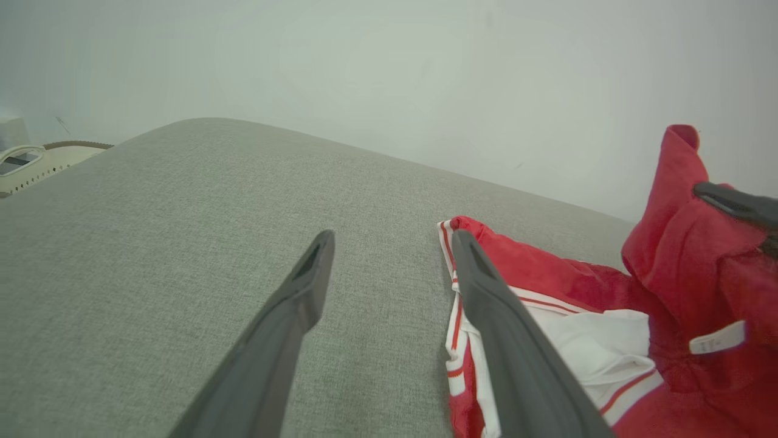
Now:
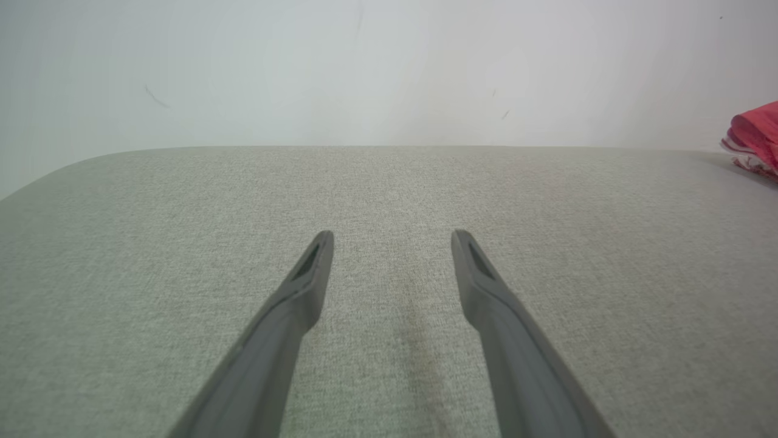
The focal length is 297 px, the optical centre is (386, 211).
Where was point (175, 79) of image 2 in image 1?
[281, 77]
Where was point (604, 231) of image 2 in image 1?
[551, 246]
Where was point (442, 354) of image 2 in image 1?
[438, 266]
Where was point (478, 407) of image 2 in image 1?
[451, 289]
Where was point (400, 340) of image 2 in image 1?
[418, 256]
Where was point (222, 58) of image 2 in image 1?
[319, 71]
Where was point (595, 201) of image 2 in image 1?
[555, 231]
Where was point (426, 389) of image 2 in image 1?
[428, 276]
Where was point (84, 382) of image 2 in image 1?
[261, 229]
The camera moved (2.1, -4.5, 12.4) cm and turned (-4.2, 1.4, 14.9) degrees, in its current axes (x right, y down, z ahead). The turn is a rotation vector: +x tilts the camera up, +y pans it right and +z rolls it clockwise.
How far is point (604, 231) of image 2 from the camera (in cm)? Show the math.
Same point in image 1: (551, 246)
Lens distortion: small
Corrected for the turn = (551, 246) rotated by (4.2, -1.4, -14.9) degrees = (542, 182)
Parallax in x = 542 - 604 = -62 px
Pixels from centre = 542 - 386 = 156 px
Depth = (focal length * move right - pixels from centre * move ahead) / parallax = (297 * 2.1 - 156 * 12.4) / (-62) = (623.7 - 1934.4) / (-62) = -1310.7 / (-62) = 21.1 cm
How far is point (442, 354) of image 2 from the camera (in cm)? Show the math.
Same point in image 1: (438, 266)
Lens distortion: small
Corrected for the turn = (438, 266) rotated by (4.2, -1.4, -14.9) degrees = (440, 230)
Parallax in y = 230 - 354 = -124 px
Pixels from centre = 230 - 211 = 19 px
Depth = (focal length * move down - pixels from centre * move ahead) / parallax = (297 * (-4.5) - 19 * 12.4) / (-124) = (-1336.5 - 235.6) / (-124) = -1572.1 / (-124) = 12.7 cm
